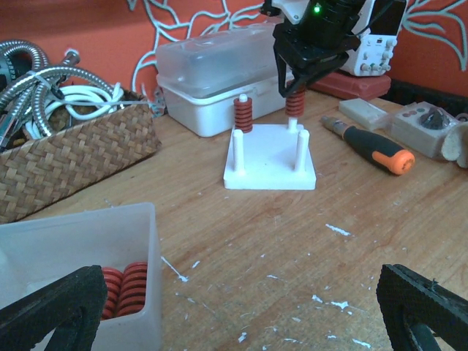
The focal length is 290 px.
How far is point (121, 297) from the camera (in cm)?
22.7
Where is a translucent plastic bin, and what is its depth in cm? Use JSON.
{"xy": [41, 250], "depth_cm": 25.6}
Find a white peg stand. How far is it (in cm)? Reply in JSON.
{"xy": [268, 157], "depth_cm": 40.9}
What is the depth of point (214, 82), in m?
0.441
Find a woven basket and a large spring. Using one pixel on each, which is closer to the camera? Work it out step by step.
Woven basket: pixel (44, 171), depth ≈ 33.5 cm
Large spring: pixel (243, 104), depth ≈ 44.3 cm
Comparison: 33.5 < 44.3
Closer: woven basket
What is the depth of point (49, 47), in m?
0.450
